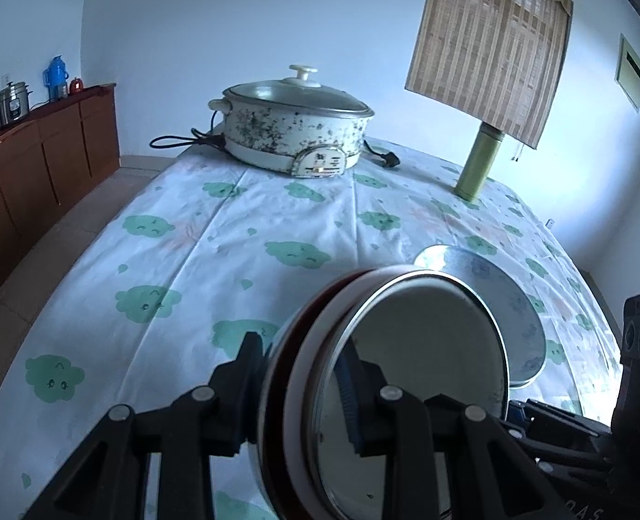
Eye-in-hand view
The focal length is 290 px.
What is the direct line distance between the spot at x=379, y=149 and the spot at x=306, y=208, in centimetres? 40.9
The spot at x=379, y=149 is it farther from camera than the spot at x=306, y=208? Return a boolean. True
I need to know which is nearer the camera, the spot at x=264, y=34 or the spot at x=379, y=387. spot at x=379, y=387
